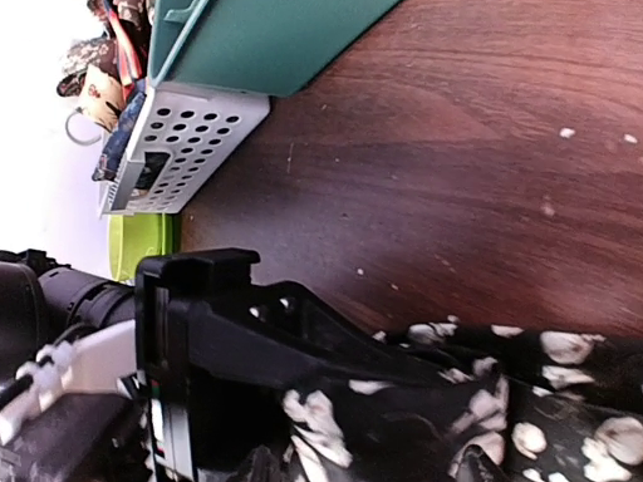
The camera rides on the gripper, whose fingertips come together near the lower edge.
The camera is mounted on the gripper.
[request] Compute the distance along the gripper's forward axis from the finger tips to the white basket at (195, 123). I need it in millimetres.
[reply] roughly 192 millimetres
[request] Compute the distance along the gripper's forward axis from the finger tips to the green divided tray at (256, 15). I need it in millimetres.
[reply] roughly 122 millimetres
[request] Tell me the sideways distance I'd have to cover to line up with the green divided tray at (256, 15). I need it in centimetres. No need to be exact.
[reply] 5 centimetres to the left
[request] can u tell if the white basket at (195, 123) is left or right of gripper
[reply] left
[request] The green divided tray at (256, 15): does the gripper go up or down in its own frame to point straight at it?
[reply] up
